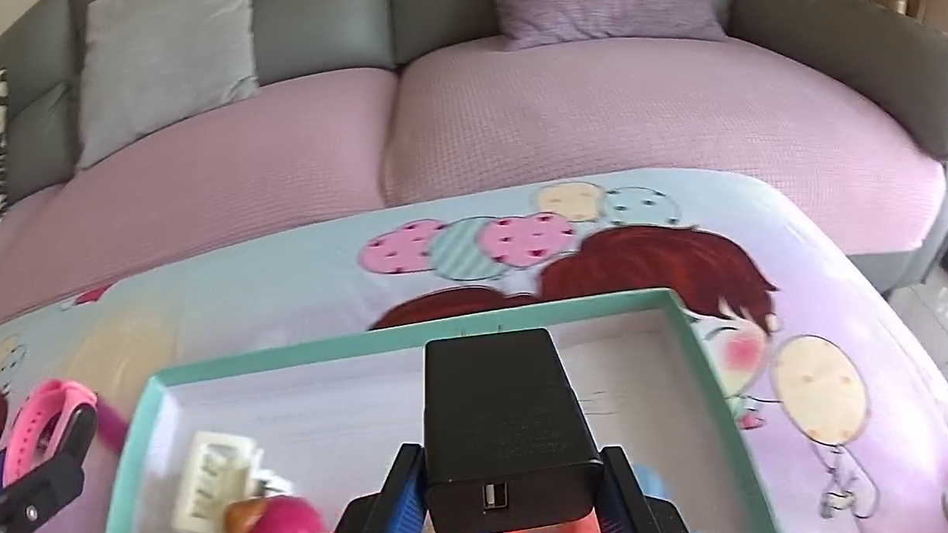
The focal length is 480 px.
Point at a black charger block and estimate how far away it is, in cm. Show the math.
Pixel: (512, 458)
Edges: (424, 441), (586, 424)
Size in the image = √((586 − 424)² + (441 − 424)²) = 163 px
Actual size ≈ 3.9 cm
Depth = focal length × actual size / size in the image = 480 × 3.9 / 163 = 11.5 cm
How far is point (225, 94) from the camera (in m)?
0.625
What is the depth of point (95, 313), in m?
0.311
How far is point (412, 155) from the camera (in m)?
0.470
